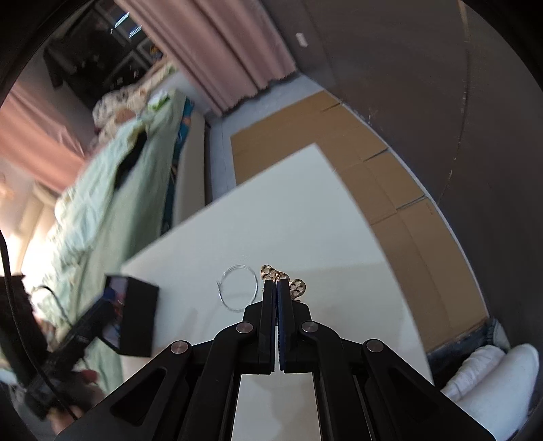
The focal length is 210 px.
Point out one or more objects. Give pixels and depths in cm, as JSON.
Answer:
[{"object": "white table", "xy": [339, 237], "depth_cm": 18.4}, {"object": "gold filigree earring", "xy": [298, 287], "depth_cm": 12.7}]

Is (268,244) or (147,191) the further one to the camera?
(147,191)

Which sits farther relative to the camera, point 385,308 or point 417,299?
point 417,299

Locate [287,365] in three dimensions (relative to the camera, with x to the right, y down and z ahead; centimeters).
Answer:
(0.5, 4.8, 6.5)

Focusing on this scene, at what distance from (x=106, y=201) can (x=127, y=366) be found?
60.9cm

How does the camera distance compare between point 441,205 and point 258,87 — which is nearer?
point 441,205

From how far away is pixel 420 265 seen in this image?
494mm

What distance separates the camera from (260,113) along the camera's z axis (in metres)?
1.22

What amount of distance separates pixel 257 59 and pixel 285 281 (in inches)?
61.50

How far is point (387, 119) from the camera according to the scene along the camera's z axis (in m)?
0.59

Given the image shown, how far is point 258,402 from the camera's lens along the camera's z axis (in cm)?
15.0

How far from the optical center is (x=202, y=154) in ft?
3.48

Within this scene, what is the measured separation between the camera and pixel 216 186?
1.05 meters

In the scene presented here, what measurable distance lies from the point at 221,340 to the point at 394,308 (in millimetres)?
133

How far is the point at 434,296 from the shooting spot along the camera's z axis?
1.439ft

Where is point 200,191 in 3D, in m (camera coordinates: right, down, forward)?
(-0.329, -0.183, 0.873)

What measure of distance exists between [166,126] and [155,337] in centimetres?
91.3

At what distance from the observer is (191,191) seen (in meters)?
0.80
